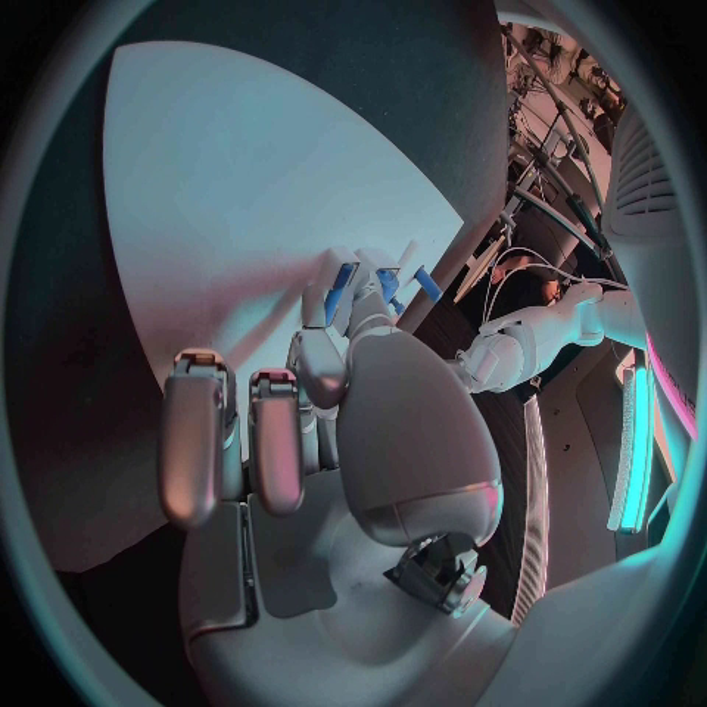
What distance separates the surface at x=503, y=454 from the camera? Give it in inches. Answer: The surface at x=503, y=454 sits about 57.5in away.
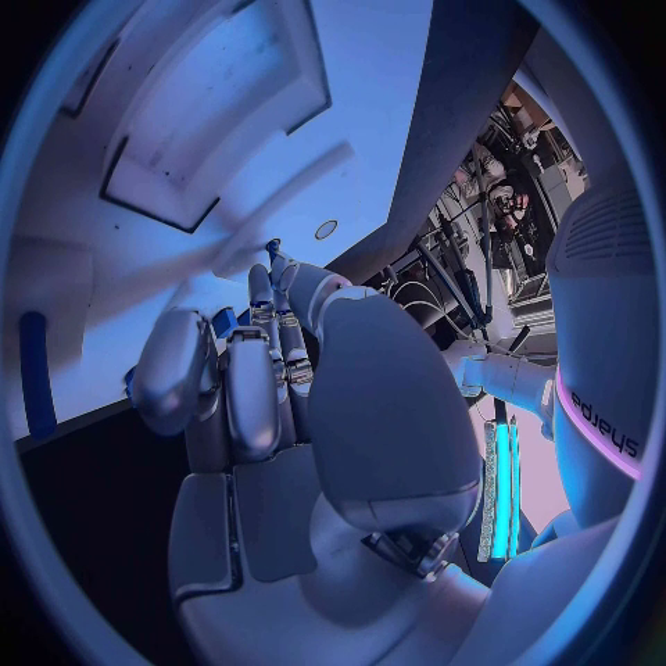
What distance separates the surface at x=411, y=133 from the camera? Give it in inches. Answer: The surface at x=411, y=133 sits about 4.1in away.
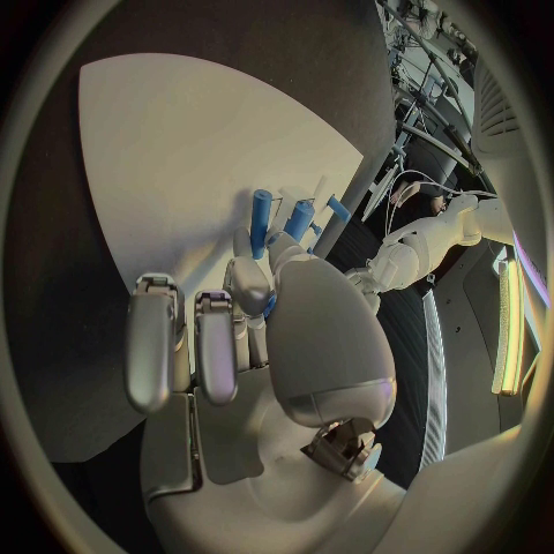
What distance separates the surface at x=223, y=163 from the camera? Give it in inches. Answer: The surface at x=223, y=163 sits about 3.4in away.
